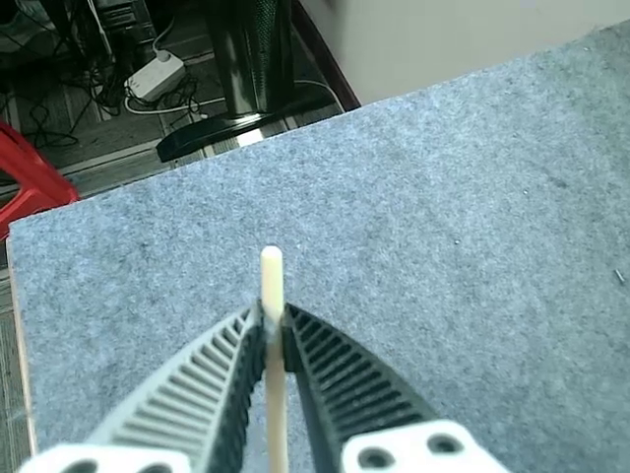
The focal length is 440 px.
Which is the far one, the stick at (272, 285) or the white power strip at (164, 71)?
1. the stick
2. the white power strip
2. the white power strip
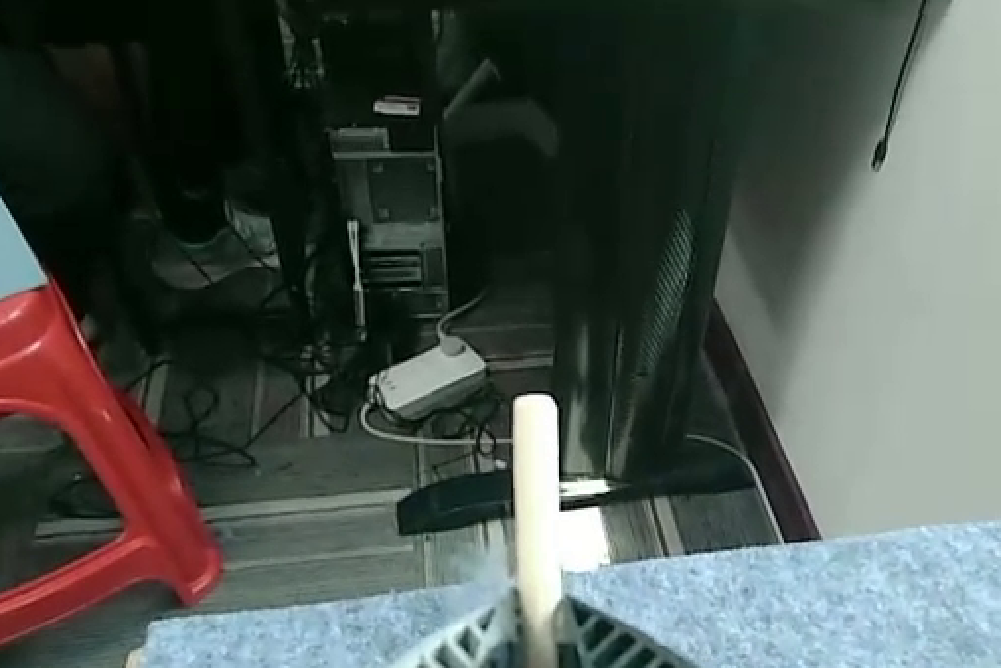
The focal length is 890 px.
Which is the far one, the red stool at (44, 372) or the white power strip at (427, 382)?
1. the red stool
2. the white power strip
2. the white power strip
